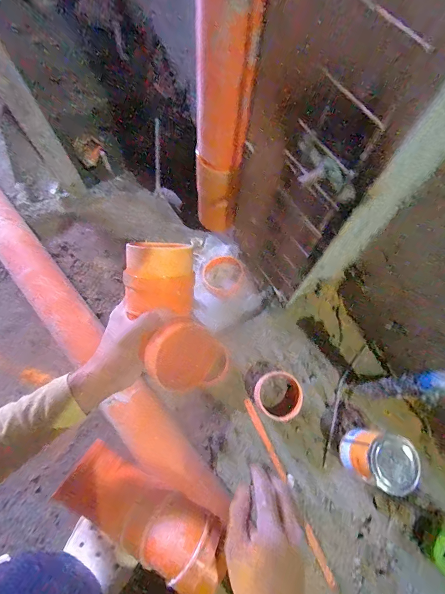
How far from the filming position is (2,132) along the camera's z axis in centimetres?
82.7

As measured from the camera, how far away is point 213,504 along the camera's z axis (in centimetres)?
52.7

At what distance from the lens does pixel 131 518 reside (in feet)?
1.367

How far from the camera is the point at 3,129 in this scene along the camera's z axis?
2.709ft

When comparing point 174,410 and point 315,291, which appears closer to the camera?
point 174,410

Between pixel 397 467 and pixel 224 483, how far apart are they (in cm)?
27.8

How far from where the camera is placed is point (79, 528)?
484 mm

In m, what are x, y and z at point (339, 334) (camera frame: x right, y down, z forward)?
(0.231, 0.073, 0.619)

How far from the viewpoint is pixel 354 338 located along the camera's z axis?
1.985 ft

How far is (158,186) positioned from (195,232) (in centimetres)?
19.9

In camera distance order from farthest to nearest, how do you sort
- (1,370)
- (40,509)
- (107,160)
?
(107,160) → (1,370) → (40,509)

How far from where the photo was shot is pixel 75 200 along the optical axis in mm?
747

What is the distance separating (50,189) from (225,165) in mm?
489

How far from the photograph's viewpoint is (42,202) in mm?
731

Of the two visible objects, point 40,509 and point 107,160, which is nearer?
point 40,509

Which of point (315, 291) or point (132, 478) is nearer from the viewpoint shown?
point (132, 478)

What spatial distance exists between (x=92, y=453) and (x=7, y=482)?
222 mm

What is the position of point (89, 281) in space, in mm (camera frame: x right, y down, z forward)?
(-290, -33, 682)

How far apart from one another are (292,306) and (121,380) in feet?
1.238

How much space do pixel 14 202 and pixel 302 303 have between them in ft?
2.201

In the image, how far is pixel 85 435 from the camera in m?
0.563

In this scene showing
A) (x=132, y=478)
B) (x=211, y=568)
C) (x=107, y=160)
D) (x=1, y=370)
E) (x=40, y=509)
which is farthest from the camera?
(x=107, y=160)

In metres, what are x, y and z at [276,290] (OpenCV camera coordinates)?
(0.109, -0.012, 0.636)
